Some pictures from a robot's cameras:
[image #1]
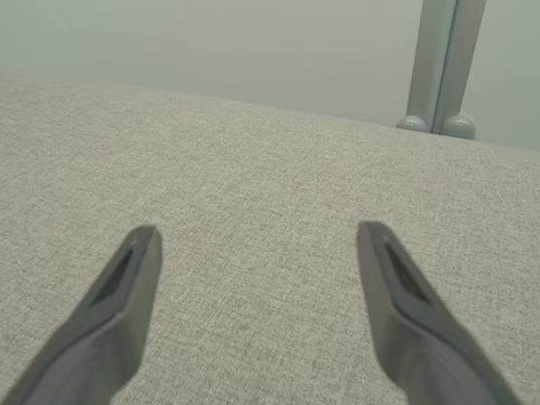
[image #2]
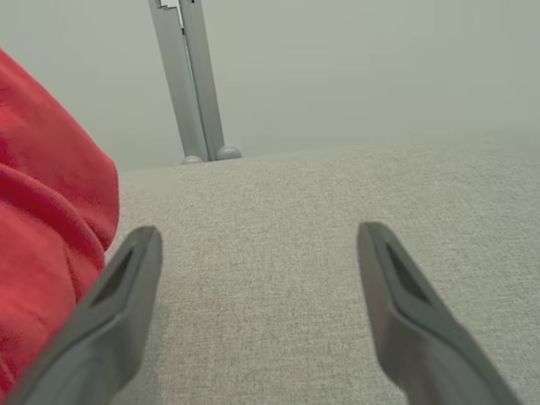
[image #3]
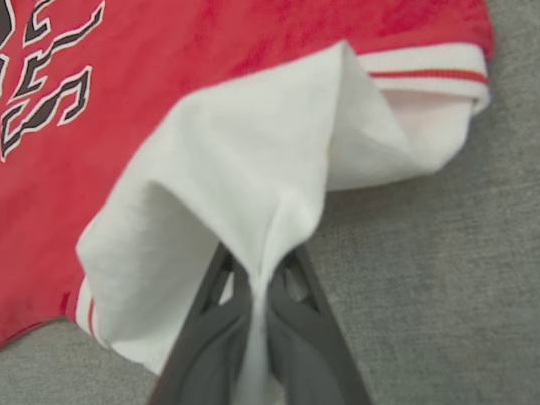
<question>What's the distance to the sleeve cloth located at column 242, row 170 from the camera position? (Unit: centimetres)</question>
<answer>9.4</answer>
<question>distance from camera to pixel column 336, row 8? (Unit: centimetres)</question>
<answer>14.2</answer>
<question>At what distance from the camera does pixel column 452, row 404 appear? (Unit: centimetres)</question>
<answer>11.9</answer>
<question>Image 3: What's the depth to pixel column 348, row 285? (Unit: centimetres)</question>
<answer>13.3</answer>
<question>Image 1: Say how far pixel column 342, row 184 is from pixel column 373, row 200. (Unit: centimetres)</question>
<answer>2.3</answer>
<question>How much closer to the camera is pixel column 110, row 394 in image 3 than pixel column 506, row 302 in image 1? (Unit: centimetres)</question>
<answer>3.3</answer>
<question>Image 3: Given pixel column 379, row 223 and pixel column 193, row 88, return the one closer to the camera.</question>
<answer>pixel column 379, row 223</answer>
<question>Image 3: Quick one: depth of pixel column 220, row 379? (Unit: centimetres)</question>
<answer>6.9</answer>
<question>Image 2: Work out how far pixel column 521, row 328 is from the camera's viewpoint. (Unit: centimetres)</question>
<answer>25.4</answer>
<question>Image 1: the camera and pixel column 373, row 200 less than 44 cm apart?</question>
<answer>yes</answer>
